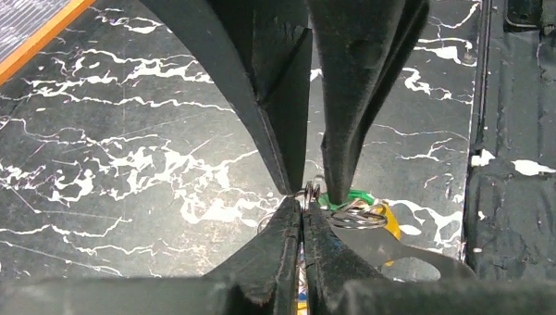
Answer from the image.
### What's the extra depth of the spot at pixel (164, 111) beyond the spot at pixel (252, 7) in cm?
27.9

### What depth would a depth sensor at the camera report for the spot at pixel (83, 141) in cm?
39.1

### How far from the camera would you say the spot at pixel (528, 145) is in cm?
28.9

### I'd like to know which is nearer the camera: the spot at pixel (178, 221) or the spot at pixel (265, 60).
spot at pixel (265, 60)

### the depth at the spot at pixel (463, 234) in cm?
27.3

